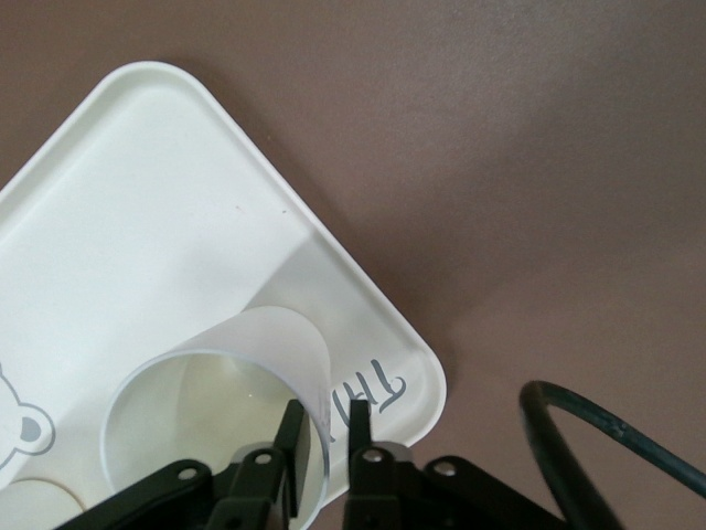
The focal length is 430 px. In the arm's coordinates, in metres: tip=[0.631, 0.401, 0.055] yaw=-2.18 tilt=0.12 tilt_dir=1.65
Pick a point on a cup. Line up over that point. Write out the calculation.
Cup: at (206, 400)
Spot straight below the gripper: (327, 422)
Error right in the image ≈ -0.062 m
Error up in the image ≈ -0.009 m (measured in the arm's xy plane; from this camera angle, the point appears above the landing spot)
Image right, in the arm's axes = (cos(yaw), sin(yaw)) = (cos(-2.18), sin(-2.18)) = (-0.572, -0.820)
Image up, in the arm's axes = (-sin(yaw), cos(yaw)) = (0.820, -0.572)
Move = error right · image right + error up · image up = -0.062 · (-0.572, -0.820) + (-0.009) · (0.820, -0.572) = (0.028, 0.056) m
Goal = tip + move = (0.631, 0.401) + (0.028, 0.056) = (0.659, 0.457) m
Distance to move = √(0.028² + 0.056²) = 0.063 m
Lined up to begin with (within 0.02 m)? 0.063 ≥ 0.02, so no
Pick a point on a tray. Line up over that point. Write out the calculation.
Tray: at (150, 225)
Spot straight below the gripper: (327, 422)
Error right in the image ≈ -0.093 m
Error up in the image ≈ 0.070 m
Image right, in the arm's axes = (cos(yaw), sin(yaw)) = (cos(-2.18), sin(-2.18)) = (-0.572, -0.820)
Image up, in the arm's axes = (-sin(yaw), cos(yaw)) = (0.820, -0.572)
Move = error right · image right + error up · image up = -0.093 · (-0.572, -0.820) + 0.070 · (0.820, -0.572) = (0.111, 0.036) m
Goal = tip + move = (0.631, 0.401) + (0.111, 0.036) = (0.742, 0.437) m
Distance to move = √(0.111² + 0.036²) = 0.117 m
Lined up to begin with (within 0.02 m)? 0.117 ≥ 0.02, so no
